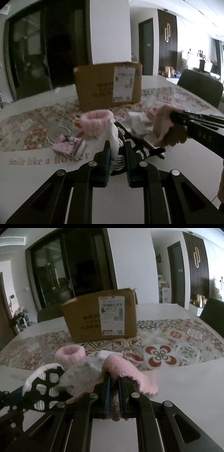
**Question:** Camera-to-cardboard box near x=108, y=86 range?
**Answer:** 34.9cm.

**Question:** Does the small pink patterned packet near x=69, y=146 sit beyond the 9cm mark from the camera? (Y/N)
**Answer:** Y.

**Question:** Depth estimate for the spot at x=87, y=89, please.
**Answer:** 33.7cm.

**Question:** how far away is the small pink patterned packet near x=69, y=146 from the cardboard box near x=108, y=86
**Answer:** 22.8cm.

